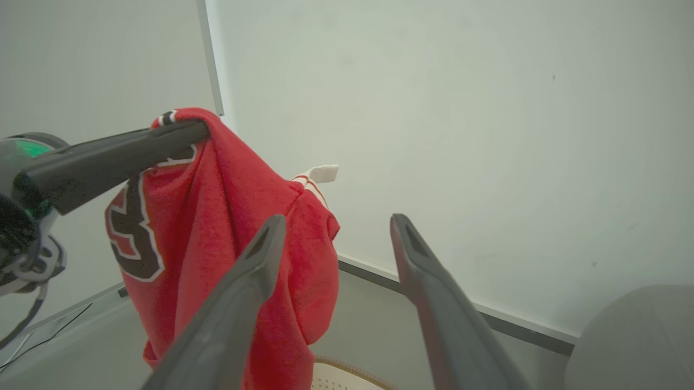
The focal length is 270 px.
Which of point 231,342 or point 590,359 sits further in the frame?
point 590,359

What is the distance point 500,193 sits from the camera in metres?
0.55

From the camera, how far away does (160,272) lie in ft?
0.52

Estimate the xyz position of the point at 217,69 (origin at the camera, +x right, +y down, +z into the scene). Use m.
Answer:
(-0.444, -0.501, 0.876)

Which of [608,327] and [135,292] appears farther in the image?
[608,327]

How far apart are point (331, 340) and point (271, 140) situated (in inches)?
25.04

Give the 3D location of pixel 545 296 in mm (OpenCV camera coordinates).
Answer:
(434, 176, 565)

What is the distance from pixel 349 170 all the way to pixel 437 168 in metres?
0.24

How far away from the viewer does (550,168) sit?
0.48 meters

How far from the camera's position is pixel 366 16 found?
1.846 ft

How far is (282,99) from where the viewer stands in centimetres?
77.5

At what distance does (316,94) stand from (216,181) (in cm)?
63.5

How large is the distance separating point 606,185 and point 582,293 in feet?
0.76

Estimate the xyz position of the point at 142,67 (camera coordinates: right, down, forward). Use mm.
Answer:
(-556, -403, 682)

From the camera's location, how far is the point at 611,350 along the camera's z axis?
332 millimetres

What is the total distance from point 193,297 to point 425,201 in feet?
1.88

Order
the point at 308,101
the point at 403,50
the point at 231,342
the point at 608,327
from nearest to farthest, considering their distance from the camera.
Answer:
the point at 231,342, the point at 608,327, the point at 403,50, the point at 308,101

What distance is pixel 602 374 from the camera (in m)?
0.33

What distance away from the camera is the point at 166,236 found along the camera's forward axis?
0.510 ft

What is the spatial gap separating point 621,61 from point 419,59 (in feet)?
1.08

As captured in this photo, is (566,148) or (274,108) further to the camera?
(274,108)

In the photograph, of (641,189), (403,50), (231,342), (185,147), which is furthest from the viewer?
(403,50)

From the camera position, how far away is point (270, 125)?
84.1 centimetres
